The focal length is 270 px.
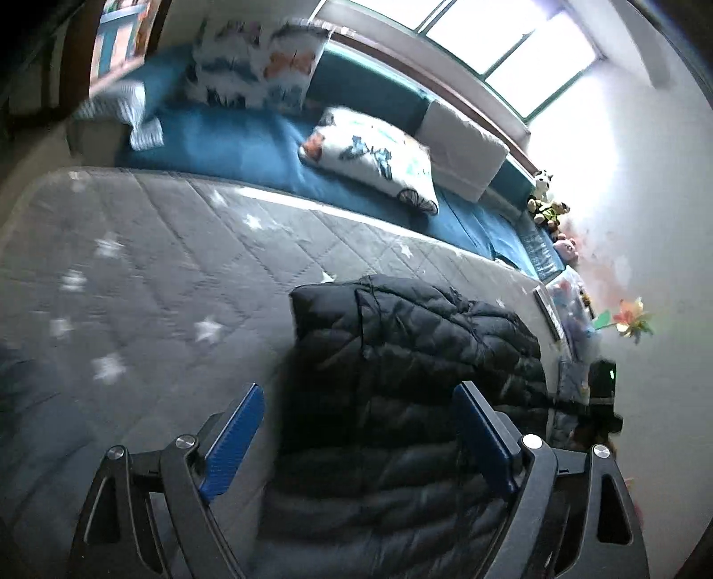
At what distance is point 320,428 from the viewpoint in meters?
0.213

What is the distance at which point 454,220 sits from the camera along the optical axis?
47.43 inches

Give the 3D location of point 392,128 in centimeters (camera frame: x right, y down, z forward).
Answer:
(17.2, -85.0, 107.8)

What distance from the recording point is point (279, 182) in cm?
77.4

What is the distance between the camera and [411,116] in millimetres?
1123

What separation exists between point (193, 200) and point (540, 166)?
2.718 meters

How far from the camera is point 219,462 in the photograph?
0.071 meters

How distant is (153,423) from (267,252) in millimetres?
212

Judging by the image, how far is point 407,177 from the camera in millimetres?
948

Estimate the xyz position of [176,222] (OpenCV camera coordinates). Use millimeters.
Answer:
(-197, -98, 249)

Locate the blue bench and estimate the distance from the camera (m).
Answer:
(222, 138), 0.737 m

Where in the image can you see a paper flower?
(630, 319)

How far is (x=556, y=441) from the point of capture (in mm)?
441

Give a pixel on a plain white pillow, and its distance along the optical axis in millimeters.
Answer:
[463, 147], 1189 millimeters

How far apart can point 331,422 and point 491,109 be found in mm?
2426

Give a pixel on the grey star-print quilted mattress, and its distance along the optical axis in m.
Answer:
[156,267], 0.222 m

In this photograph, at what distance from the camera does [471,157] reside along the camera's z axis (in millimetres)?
1223

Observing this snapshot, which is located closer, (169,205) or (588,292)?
(169,205)

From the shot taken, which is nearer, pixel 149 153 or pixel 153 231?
pixel 153 231

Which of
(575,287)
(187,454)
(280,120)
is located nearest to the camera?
(187,454)

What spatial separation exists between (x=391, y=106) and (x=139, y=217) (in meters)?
1.306

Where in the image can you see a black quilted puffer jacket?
[424,356]
